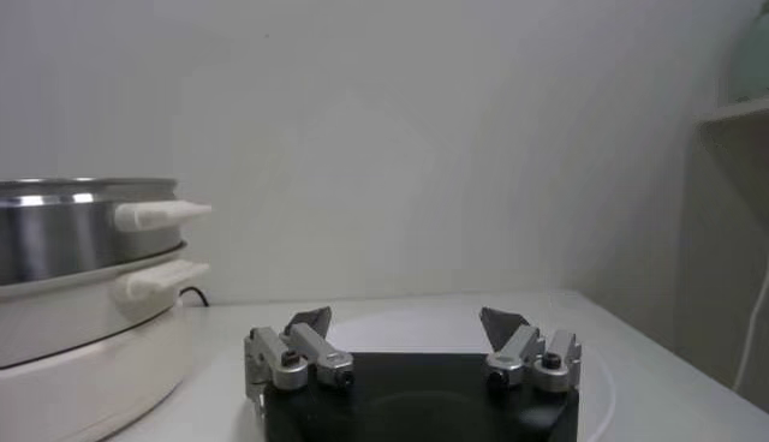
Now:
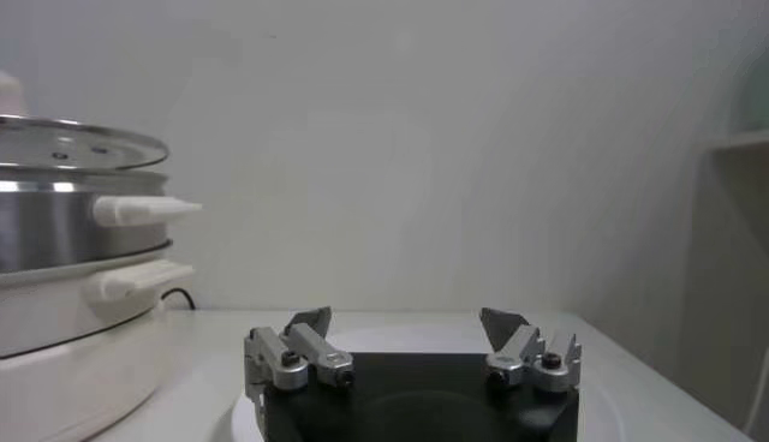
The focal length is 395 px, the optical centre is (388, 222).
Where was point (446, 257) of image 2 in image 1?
[447, 242]
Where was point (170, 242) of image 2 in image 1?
[183, 243]
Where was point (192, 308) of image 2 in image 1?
[206, 304]
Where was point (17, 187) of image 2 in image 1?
[42, 201]
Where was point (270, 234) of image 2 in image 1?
[275, 230]
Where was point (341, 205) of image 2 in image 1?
[342, 198]
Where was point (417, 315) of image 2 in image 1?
[422, 299]
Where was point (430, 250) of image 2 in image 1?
[431, 236]
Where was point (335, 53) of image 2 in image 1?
[327, 48]
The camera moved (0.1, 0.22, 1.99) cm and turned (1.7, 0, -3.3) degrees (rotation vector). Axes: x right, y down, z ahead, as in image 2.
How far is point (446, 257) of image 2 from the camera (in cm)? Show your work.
Same point in image 1: (447, 242)
Lens distortion: small
Corrected for the turn = (447, 242) rotated by (-1.7, 0, 3.3) degrees = (446, 257)
Parallax in x = 446 - 446 = 0 px, too small to triangulate
Depth by eye: about 67.7 cm
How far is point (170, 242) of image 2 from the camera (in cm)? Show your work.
Same point in image 1: (183, 243)
Lens distortion: small
Corrected for the turn = (183, 243) rotated by (-1.7, 0, 3.3) degrees = (181, 243)
Parallax in x = 181 - 170 = 11 px
Pixels from centre = 181 - 388 = -207 px
Depth = (focal length * move right - pixels from centre * move ahead) / parallax = (395 * 0.1 - (-207) * 1.99) / 11 = (39.5 - (-411.93)) / 11 = 451.43 / 11 = 41.0 cm
